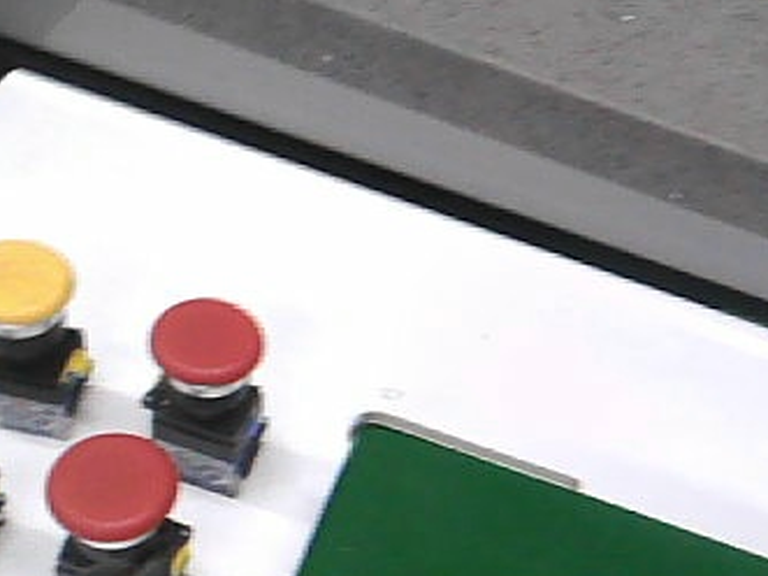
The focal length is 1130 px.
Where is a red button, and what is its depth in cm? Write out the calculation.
Location: (203, 340)
Edge pixels: (151, 341), (263, 341)
Apparent size = 263 - 151 = 112 px
Real size ~ 3.6 cm
Depth = focal length * real size / apparent size = 1130 * 3.6 / 112 = 36.3 cm
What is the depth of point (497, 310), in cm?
53.0
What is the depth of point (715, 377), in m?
0.535
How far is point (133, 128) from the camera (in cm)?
55.3
